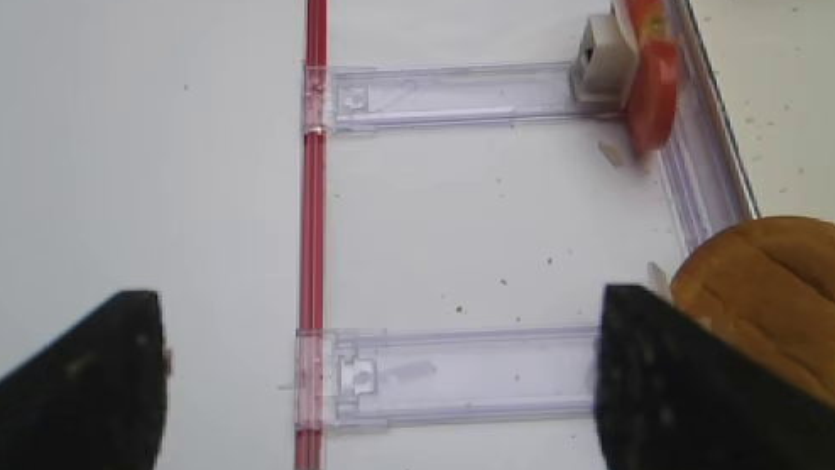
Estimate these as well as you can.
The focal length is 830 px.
> Is the tomato slice at pixel (x=653, y=95) left or right of the robot hand?
Right.
> How far off is the tomato slice at pixel (x=653, y=95) from whoever took this picture?
344 millimeters.
